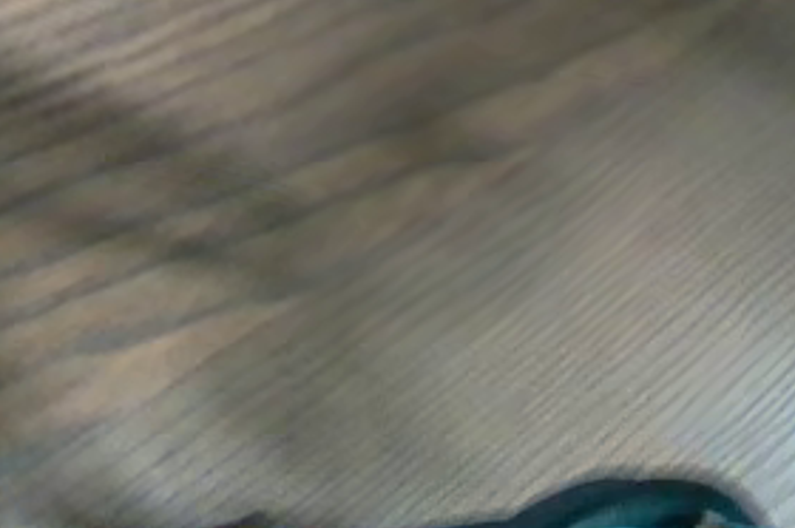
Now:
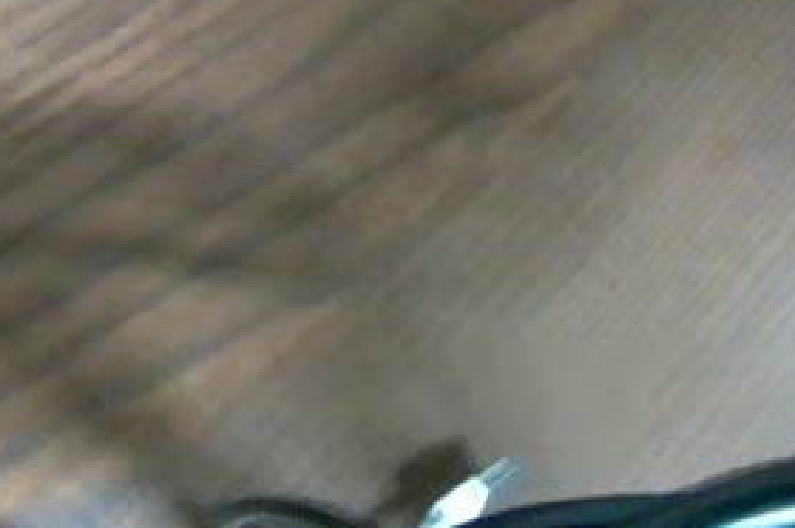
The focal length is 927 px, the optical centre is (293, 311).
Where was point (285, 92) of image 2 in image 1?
[279, 113]
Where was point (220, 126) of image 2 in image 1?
[218, 133]
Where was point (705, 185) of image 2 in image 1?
[633, 259]
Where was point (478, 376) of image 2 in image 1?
[407, 388]
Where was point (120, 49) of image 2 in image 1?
[142, 52]
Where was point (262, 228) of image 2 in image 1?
[240, 228]
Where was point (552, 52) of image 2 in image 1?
[518, 120]
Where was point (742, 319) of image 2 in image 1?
[646, 380]
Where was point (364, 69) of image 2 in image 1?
[352, 106]
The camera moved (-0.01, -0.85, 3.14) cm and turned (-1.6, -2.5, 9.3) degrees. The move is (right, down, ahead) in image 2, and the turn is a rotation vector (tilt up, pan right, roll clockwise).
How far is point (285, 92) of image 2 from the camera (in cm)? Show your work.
Same point in image 1: (279, 113)
Lens distortion: small
Corrected for the turn = (279, 113) rotated by (1.6, 2.5, -9.3) degrees = (285, 88)
Disparity in y = 88 - 92 = -4 px, too small to triangulate
Depth by eye ≈ 24.7 cm
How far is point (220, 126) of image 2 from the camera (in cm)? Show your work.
Same point in image 1: (218, 133)
Lens distortion: small
Corrected for the turn = (218, 133) rotated by (1.6, 2.5, -9.3) degrees = (228, 118)
Disparity in x = 228 - 220 = 8 px, too small to triangulate
Depth by eye ≈ 23.9 cm
